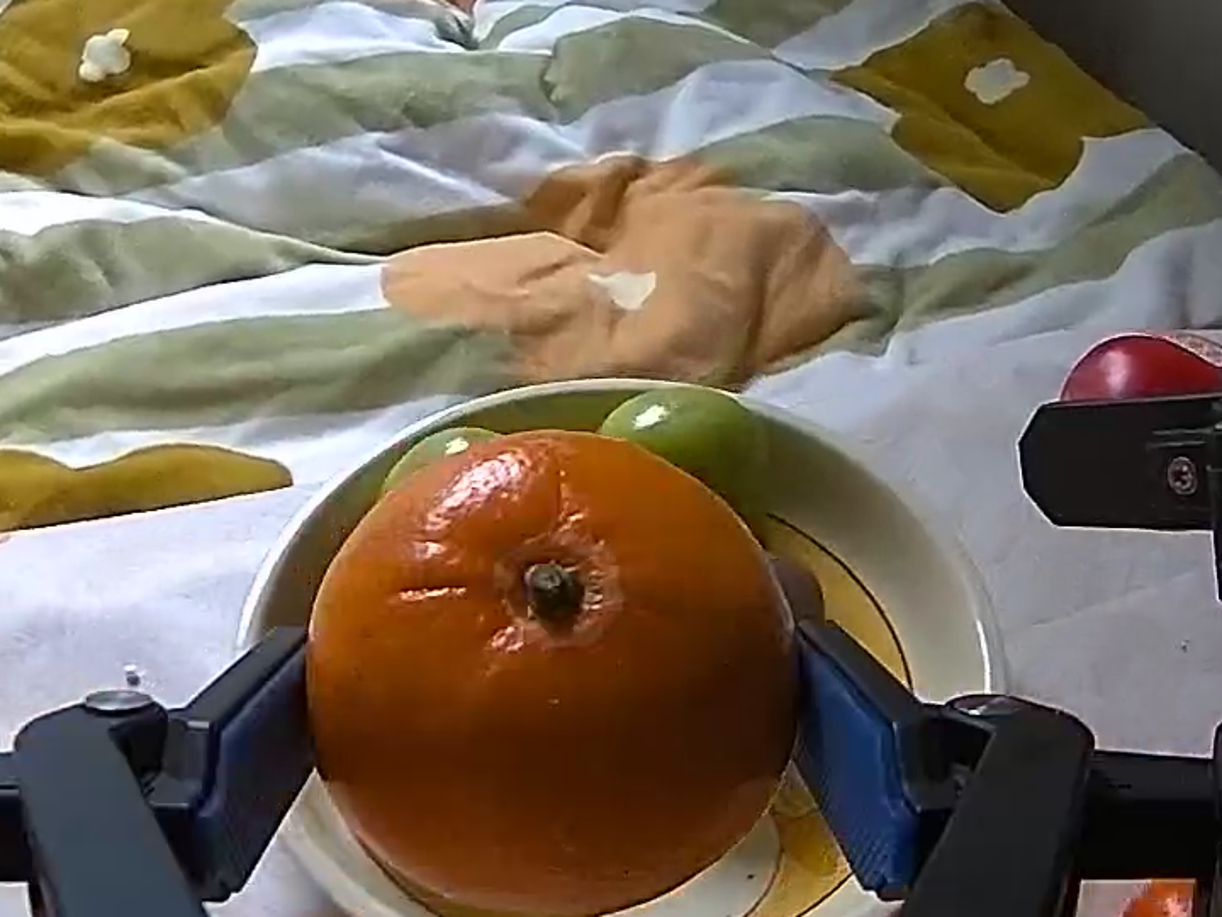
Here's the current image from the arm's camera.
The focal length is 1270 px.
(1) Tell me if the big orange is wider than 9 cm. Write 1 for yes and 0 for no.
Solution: 0
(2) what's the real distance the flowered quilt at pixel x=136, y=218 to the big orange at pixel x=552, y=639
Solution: 76.2 cm
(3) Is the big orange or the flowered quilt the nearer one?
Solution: the big orange
